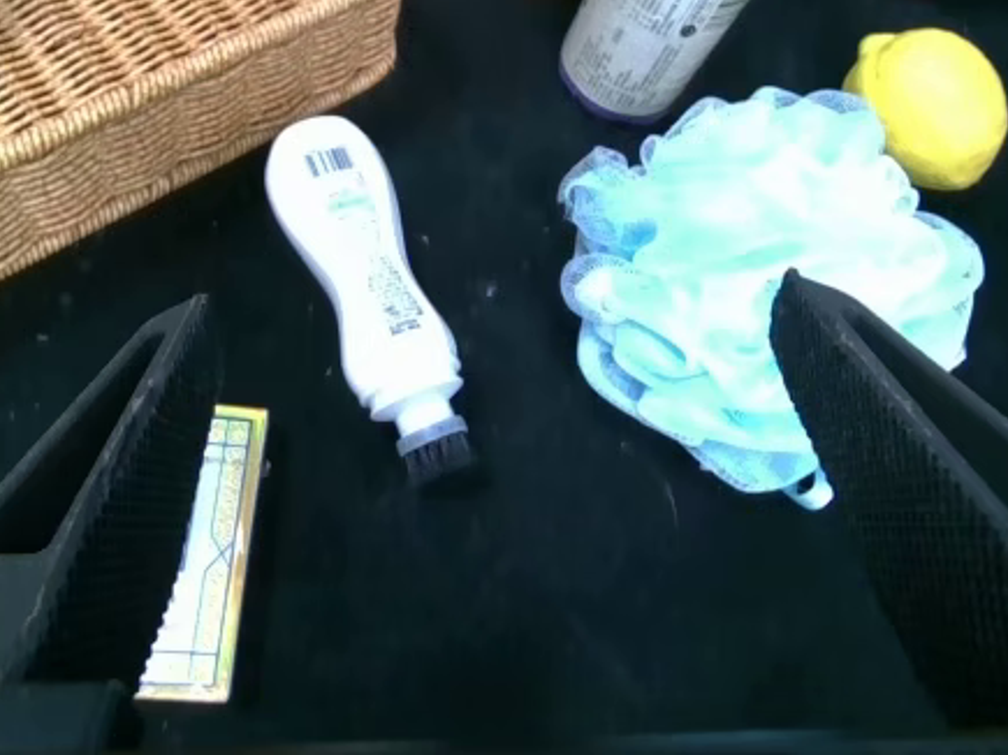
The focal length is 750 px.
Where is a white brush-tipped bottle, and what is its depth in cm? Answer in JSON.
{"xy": [327, 184], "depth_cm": 28.7}
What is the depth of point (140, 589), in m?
0.089
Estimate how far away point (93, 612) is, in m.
0.077
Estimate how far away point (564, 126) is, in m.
0.363
